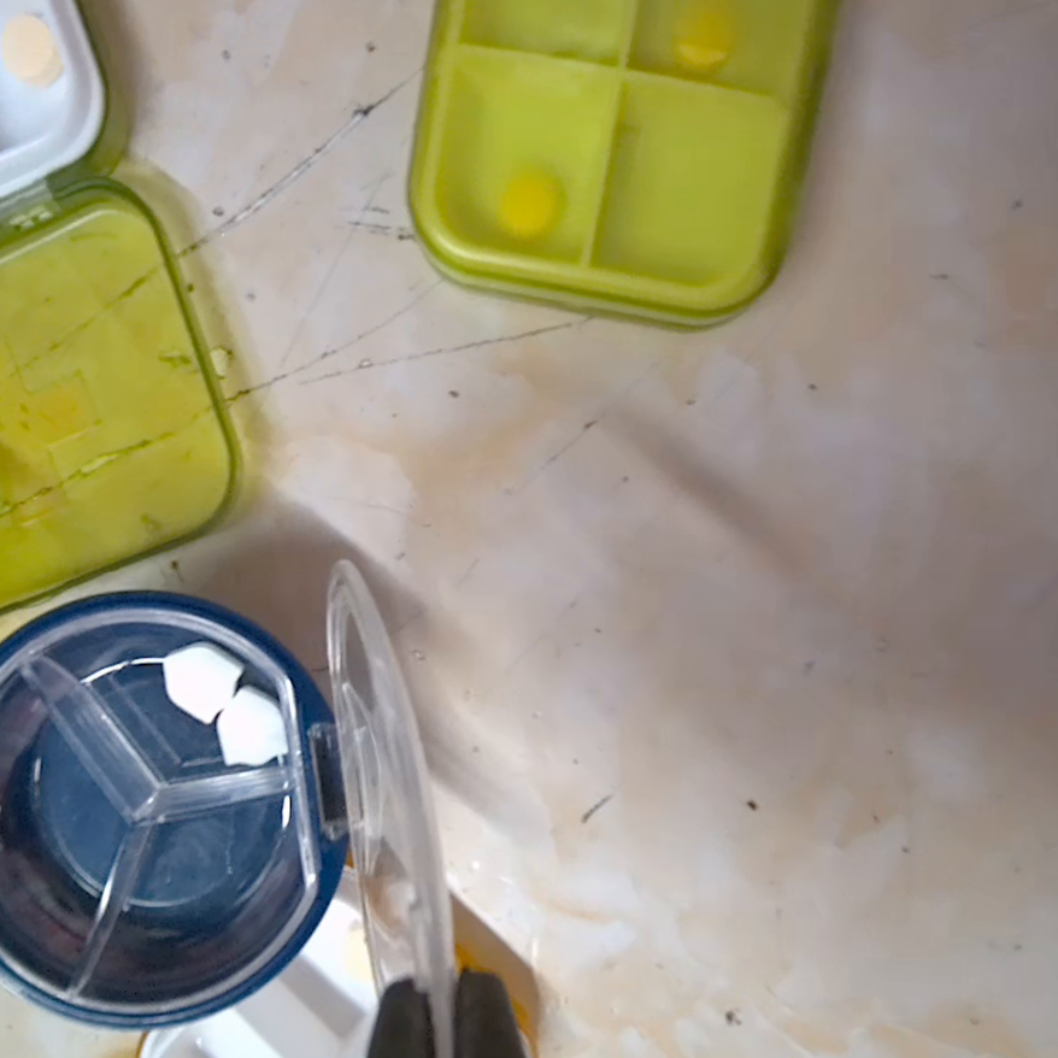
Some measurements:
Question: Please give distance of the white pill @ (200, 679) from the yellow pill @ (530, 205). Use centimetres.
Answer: 10.2 centimeters

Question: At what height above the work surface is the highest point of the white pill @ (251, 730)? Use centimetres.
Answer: 2.4 centimeters

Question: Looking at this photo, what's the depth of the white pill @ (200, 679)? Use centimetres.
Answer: 15.3 centimeters

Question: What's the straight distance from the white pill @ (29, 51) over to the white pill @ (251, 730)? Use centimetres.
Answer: 13.3 centimeters

